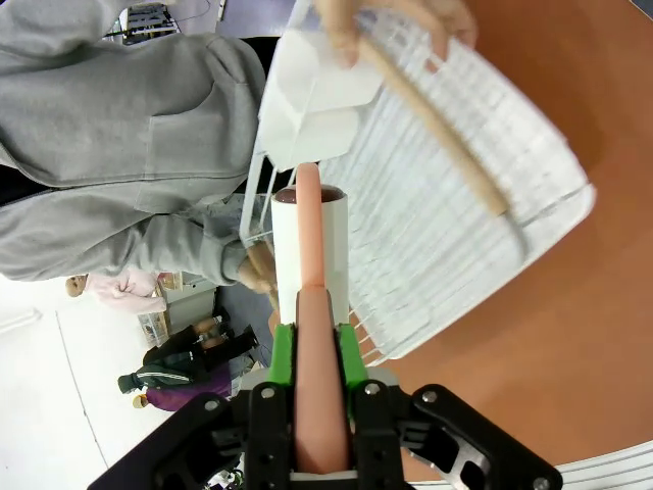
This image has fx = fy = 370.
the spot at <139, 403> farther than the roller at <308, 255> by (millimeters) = 3908
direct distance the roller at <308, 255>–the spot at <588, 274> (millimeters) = 336
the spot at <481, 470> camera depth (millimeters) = 84
